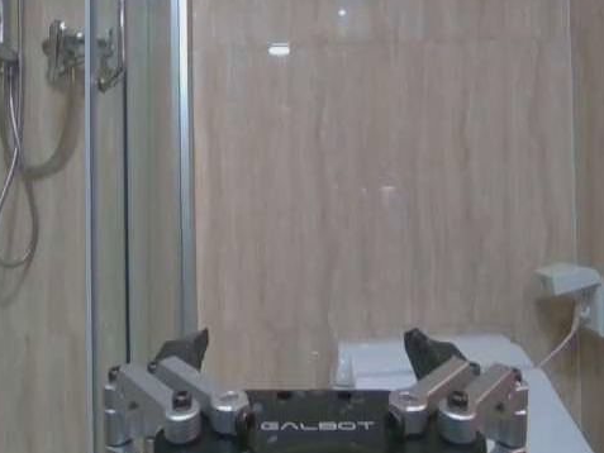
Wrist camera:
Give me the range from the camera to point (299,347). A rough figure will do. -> about 109 cm
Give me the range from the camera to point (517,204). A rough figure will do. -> about 110 cm
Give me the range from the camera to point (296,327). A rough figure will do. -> about 109 cm
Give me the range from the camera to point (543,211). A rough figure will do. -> about 110 cm
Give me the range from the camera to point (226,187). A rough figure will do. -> about 111 cm
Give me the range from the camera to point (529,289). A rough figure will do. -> about 109 cm
